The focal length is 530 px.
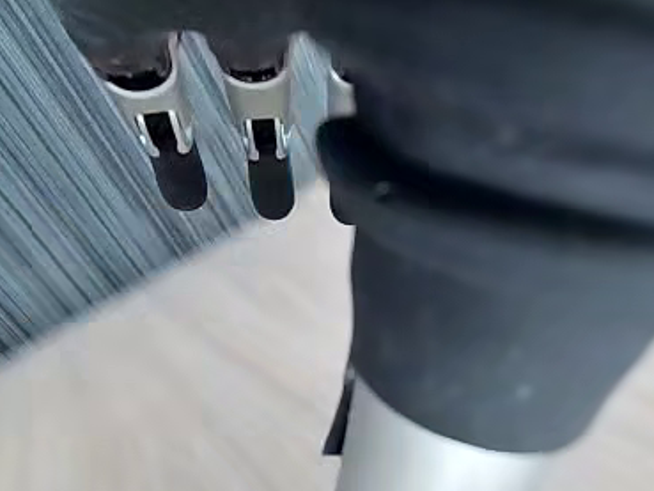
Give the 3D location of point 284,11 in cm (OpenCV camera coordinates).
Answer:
(-0.5, -2.8, 6.8)

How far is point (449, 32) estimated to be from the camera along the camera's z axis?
49mm

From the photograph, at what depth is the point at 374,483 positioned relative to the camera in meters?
0.068

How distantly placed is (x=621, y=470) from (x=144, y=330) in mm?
428

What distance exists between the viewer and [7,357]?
1.879ft

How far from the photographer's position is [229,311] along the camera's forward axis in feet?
1.611

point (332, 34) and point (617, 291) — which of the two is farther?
point (332, 34)

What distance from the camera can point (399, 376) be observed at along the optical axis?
1.88 inches

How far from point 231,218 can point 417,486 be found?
2.095 ft

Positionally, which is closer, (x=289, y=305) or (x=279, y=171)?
(x=279, y=171)

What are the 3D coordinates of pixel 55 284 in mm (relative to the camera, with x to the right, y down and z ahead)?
(-295, 44, 587)

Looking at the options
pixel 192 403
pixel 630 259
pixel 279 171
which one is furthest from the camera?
pixel 192 403

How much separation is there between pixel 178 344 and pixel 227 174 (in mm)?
267

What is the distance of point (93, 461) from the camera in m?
0.366

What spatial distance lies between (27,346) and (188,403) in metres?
0.298

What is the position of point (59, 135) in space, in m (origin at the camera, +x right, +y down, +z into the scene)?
(-0.273, -0.110, 0.570)

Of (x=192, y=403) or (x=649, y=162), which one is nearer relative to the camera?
(x=649, y=162)

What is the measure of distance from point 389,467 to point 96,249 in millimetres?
602

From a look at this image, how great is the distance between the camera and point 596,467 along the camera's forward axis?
0.229 m

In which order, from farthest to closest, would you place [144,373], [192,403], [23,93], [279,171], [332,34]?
[23,93]
[144,373]
[192,403]
[279,171]
[332,34]

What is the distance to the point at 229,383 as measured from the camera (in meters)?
0.388

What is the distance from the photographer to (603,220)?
0.040 meters

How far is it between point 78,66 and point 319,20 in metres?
0.586
